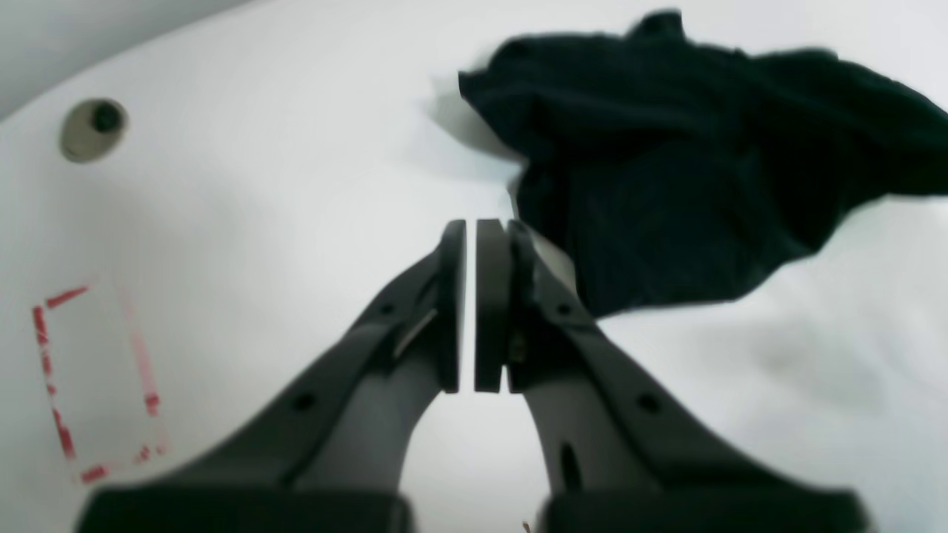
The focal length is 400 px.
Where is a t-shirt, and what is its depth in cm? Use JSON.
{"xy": [666, 163], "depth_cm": 31.7}
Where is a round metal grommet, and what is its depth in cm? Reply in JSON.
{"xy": [92, 129], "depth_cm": 36.6}
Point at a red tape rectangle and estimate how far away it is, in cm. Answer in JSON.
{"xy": [96, 385], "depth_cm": 31.0}
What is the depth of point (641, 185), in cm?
31.6
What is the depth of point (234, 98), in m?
0.370
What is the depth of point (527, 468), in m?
0.289
